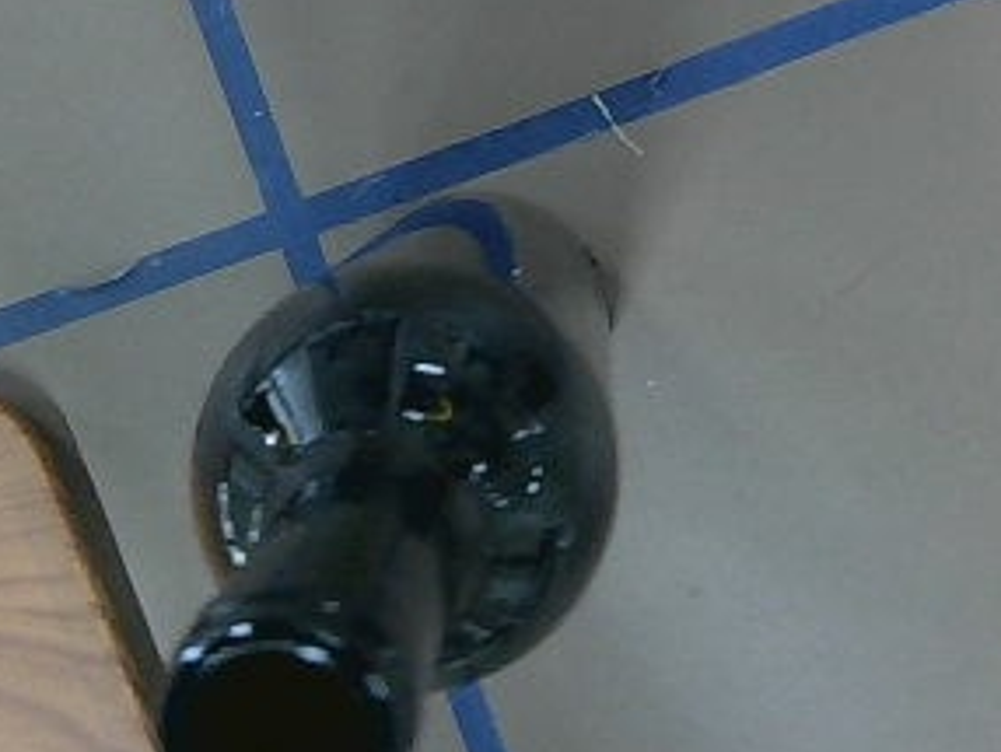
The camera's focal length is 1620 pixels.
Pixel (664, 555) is 0.0 inches above the tabletop.
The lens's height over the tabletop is 16.8 inches.
